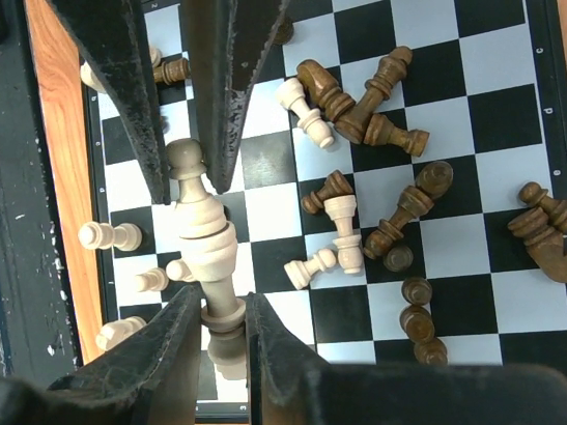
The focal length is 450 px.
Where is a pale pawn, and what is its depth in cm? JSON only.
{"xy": [289, 92], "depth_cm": 24.8}
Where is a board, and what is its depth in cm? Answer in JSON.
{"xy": [482, 93], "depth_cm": 23.3}
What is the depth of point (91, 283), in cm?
32.2
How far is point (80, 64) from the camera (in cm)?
32.6
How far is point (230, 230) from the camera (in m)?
0.132
